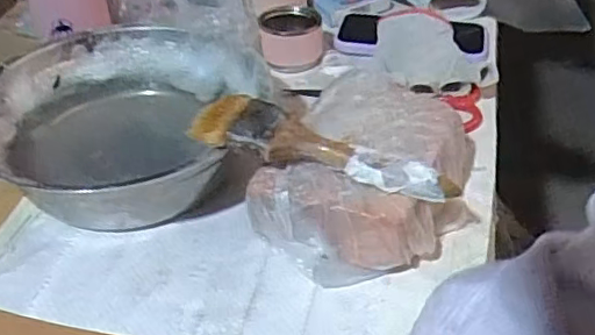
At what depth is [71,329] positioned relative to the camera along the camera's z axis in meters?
0.42

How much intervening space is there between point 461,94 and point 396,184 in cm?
21.7

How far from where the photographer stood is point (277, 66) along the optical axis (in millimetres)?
660

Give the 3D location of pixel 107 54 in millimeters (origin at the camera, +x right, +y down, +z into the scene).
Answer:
(-175, -104, 605)

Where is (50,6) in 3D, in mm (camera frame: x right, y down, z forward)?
(-235, -153, 622)

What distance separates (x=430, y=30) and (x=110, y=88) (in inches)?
12.26

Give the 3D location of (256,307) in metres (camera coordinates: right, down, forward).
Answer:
(-0.027, 0.092, 0.432)

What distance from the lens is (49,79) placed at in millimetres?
582

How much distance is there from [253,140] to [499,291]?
7.56 inches

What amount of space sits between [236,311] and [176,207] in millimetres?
98

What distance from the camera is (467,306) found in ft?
1.00

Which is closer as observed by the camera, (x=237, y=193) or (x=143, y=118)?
(x=237, y=193)

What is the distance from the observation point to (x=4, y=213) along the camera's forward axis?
51.3 cm

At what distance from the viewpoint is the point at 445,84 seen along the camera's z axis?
23.57 inches

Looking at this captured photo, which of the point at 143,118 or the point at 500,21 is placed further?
the point at 500,21

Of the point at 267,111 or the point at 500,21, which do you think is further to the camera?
the point at 500,21

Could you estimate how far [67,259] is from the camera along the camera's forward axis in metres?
0.47

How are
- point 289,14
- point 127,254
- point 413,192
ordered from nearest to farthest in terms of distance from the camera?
point 413,192
point 127,254
point 289,14

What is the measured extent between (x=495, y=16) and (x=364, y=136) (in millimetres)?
348

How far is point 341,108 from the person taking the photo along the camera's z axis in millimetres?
506

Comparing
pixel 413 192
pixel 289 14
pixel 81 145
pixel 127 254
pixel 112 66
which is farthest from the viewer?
pixel 289 14

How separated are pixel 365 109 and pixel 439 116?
0.179 ft

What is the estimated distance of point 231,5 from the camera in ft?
2.11
